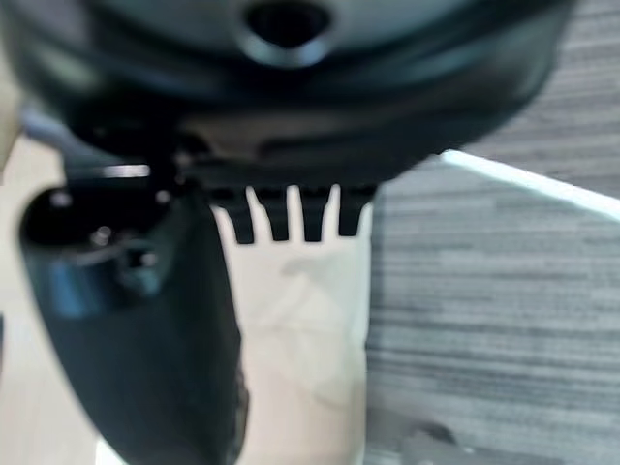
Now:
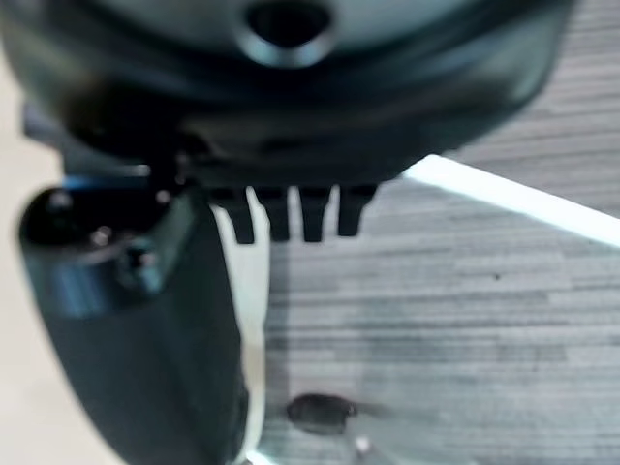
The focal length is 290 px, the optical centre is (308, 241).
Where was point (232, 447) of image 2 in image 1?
on the gripper
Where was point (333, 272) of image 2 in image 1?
[435, 290]
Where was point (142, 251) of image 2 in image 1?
on the gripper
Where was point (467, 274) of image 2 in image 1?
[605, 303]
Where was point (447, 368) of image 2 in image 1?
[578, 411]
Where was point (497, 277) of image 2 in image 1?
out of view
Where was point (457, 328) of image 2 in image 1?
[592, 366]
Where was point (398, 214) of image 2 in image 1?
[514, 228]
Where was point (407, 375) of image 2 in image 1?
[528, 415]
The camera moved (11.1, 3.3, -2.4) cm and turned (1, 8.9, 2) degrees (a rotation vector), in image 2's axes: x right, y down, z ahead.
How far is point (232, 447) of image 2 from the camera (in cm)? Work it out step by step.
In image 1: it moves with the camera, so can't triangulate
Depth ≈ 11.8 cm
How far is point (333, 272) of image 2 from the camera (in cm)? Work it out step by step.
In image 1: (435, 290)
Lens distortion: small
With the camera's turn undone = (435, 290) rotated by (-1, -8.9, -2) degrees = (386, 289)
Disparity in x = 386 - 333 = 53 px
Pixels from centre = 386 - 308 = 78 px
Depth = (focal length * move right - pixels from centre * move ahead) / disparity = (290 * 11.1 - 78 * (-2.4)) / 53 = (3219 - (-187.2)) / 53 = 3406.2 / 53 = 64.3 cm
